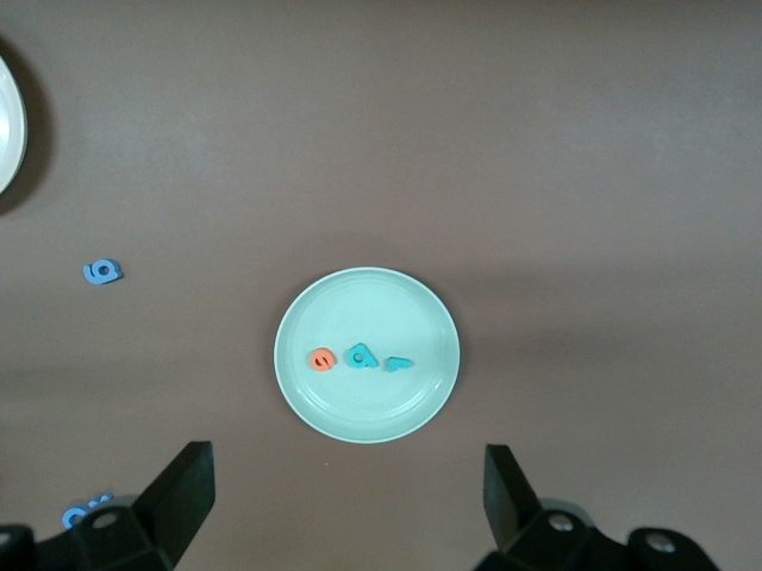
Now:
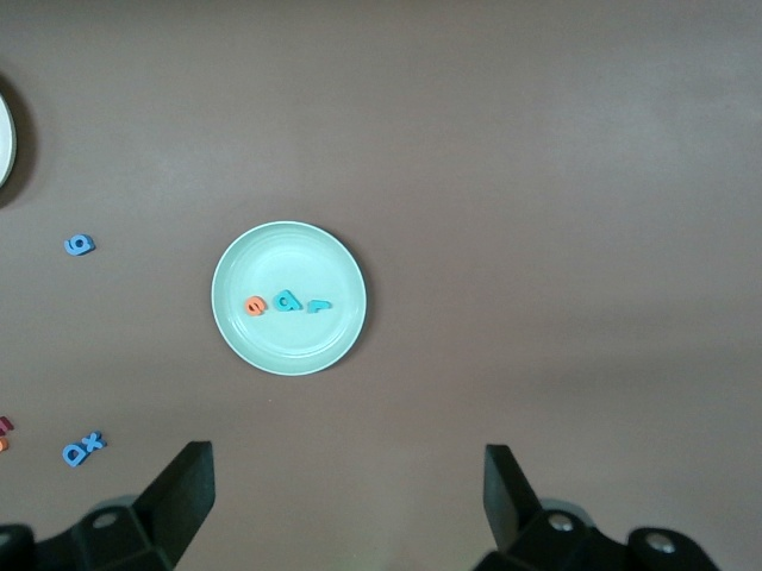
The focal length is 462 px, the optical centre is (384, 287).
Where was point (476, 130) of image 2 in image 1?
[602, 178]
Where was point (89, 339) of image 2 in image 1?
[107, 385]
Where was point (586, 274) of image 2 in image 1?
[695, 346]
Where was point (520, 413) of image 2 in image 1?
[604, 488]
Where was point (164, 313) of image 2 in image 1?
[207, 360]
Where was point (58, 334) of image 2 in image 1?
[67, 377]
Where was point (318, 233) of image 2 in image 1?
[408, 282]
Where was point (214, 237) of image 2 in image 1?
[279, 275]
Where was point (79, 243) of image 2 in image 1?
[103, 270]
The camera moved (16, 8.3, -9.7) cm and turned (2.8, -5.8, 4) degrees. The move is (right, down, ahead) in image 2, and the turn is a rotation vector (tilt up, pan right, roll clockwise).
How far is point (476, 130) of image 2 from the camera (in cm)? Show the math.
Same point in image 1: (602, 178)
Lens distortion: small
Without the rotation = (602, 178) rotated by (-2.8, 5.8, -4) degrees = (651, 179)
Shift in x = 651 − 476 = 175 px
Pixels from centre = 651 − 384 = 267 px
Depth = (focal length × move right − pixels from centre × move ahead) / shift = (462 × 16 − 267 × (-9.7)) / 175 = (7392 − (-2589.9)) / 175 = 9981.9 / 175 = 57.0 cm
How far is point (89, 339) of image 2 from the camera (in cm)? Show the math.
Same point in image 1: (107, 385)
Lens distortion: small
Without the rotation = (107, 385) rotated by (-2.8, 5.8, -4) degrees = (172, 420)
Shift in x = 172 − 89 = 83 px
Pixels from centre = 172 − 384 = -212 px
Depth = (focal length × move right − pixels from centre × move ahead) / shift = (462 × 16 − (-212) × (-9.7)) / 83 = (7392 − 2056.4) / 83 = 5335.6 / 83 = 64.3 cm
